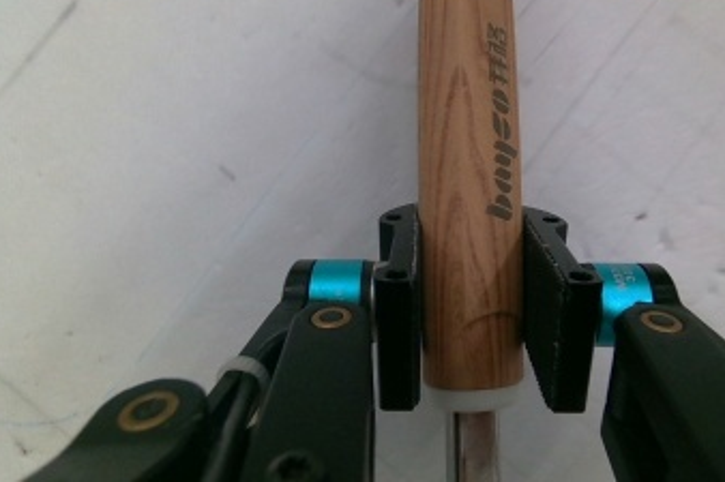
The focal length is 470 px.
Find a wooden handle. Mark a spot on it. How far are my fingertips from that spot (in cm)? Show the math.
Where the fingertips would meet: pixel (467, 251), depth: about 11.2 cm
Wooden handle: pixel (468, 161), depth: about 8.8 cm
Ahead = object depth - fingertip depth = 8.8 - 11.2 = -2.4 cm
Right of the fingertips: about -0.2 cm
Down from the fingertips: about -1.8 cm
Total distance = sqrt(ahead^2 + right^2 + down^2) = sqrt((-2.4)^2 + (-0.2)^2 + (-1.8)^2) = 3.0 cm
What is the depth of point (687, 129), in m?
0.118
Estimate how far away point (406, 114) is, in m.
0.120
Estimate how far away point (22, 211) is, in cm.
12.1
